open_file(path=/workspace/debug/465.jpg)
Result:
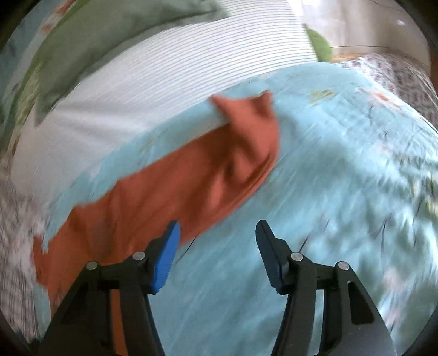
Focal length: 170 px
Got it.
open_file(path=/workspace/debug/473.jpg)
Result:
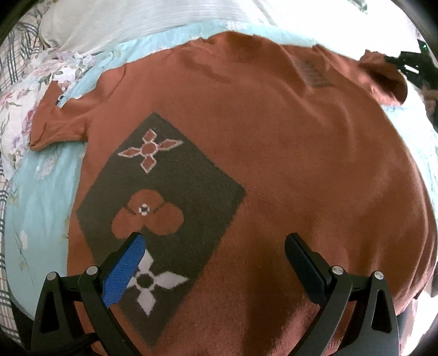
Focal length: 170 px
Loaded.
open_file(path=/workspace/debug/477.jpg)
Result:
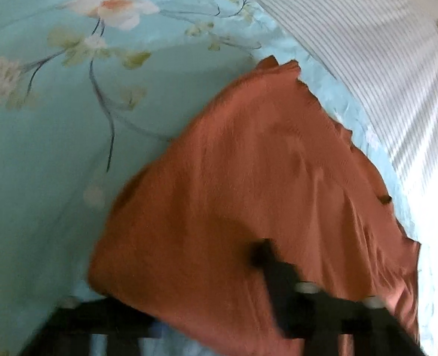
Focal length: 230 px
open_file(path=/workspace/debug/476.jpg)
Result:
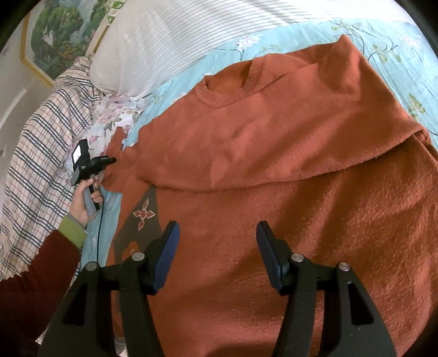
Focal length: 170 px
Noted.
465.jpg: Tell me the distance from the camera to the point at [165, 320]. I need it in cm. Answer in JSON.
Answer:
{"answer_cm": 13.2}
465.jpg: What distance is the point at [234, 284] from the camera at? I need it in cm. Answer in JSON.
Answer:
{"answer_cm": 14.0}
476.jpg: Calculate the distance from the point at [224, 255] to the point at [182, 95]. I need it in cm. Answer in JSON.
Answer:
{"answer_cm": 37.8}
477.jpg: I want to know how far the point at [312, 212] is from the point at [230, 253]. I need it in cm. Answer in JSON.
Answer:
{"answer_cm": 8.8}
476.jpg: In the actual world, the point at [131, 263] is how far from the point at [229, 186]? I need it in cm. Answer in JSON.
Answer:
{"answer_cm": 13.3}
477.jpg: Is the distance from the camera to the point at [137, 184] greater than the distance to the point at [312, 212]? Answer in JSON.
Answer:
{"answer": false}
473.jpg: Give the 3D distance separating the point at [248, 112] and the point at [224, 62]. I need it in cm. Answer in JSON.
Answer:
{"answer_cm": 13.8}
